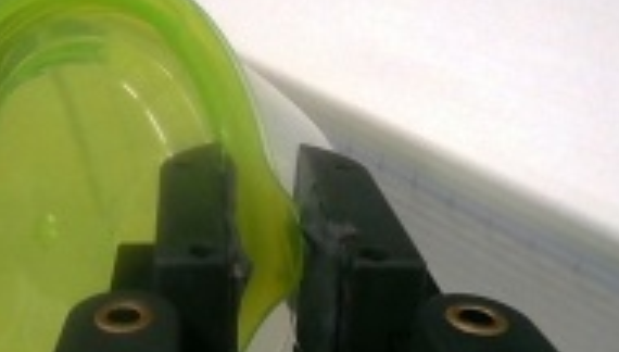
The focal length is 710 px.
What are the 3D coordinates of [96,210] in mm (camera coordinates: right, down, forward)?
(-43, 7, 138)

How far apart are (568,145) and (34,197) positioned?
0.141 m

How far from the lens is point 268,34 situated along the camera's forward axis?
0.805 ft

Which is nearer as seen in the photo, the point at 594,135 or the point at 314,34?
the point at 594,135

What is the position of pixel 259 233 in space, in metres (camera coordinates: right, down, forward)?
(-0.008, 0.009, 0.106)

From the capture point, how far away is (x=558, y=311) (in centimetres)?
38.4

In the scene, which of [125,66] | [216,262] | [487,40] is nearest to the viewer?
[216,262]

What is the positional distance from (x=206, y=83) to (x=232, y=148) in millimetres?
13

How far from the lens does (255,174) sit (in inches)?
4.35

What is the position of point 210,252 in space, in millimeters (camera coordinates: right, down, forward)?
(-11, 8, 77)

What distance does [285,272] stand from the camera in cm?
10.5

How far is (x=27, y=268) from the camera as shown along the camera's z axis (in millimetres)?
144

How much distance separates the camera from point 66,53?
14.7 centimetres

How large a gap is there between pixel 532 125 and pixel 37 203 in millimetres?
137

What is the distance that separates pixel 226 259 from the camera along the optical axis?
7.6cm

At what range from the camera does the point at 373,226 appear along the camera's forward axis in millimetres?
86

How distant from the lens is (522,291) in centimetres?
39.3

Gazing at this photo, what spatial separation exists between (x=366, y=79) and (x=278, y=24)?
0.145 feet

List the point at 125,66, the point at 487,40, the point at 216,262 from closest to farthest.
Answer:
the point at 216,262, the point at 125,66, the point at 487,40

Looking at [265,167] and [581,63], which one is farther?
[581,63]

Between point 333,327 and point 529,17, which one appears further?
point 529,17

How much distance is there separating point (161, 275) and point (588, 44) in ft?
0.648
